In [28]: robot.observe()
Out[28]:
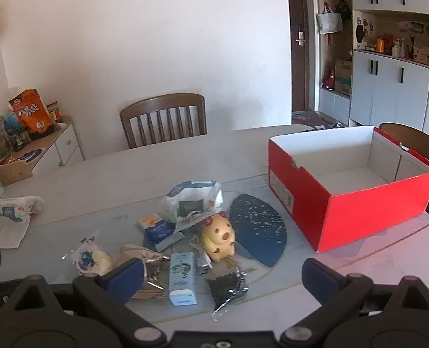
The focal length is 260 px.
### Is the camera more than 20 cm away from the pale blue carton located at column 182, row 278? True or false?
true

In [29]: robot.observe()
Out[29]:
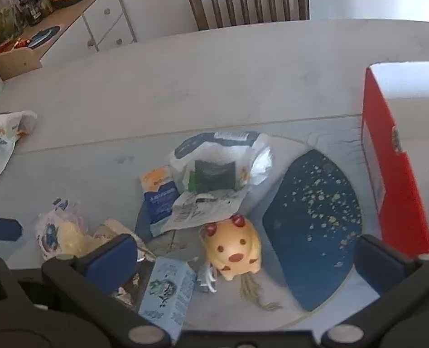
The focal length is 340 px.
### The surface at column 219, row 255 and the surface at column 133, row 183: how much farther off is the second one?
About 15.8 cm.

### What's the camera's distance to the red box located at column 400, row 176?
I'd say 23.6 cm.

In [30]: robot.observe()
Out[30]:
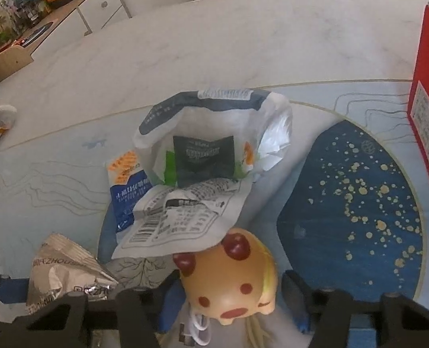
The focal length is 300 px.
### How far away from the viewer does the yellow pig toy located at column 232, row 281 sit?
11.4 cm from the camera.

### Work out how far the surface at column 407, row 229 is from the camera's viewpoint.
It's 16.7 cm away.

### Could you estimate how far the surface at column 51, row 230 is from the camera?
25.8 cm from the camera.

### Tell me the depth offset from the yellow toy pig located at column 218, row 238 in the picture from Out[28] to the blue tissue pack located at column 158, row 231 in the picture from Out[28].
8.6 cm, approximately.

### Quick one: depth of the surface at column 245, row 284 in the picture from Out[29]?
30.8 cm, roughly.

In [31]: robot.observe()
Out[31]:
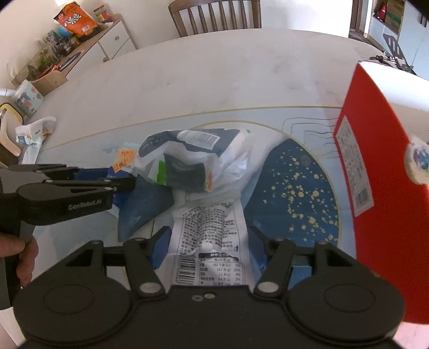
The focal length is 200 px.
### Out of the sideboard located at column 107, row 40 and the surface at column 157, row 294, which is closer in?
The surface at column 157, row 294.

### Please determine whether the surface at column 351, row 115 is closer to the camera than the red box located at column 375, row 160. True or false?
false

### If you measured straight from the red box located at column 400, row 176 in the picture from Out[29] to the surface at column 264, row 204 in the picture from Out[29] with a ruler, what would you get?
That's roughly 15.7 cm.

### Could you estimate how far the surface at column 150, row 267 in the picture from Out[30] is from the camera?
I'd say 20.5 cm.

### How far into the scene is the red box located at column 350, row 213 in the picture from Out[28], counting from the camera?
Maybe 32.6 cm.

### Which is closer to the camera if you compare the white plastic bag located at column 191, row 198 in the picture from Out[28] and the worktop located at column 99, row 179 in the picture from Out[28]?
The white plastic bag is the nearer one.

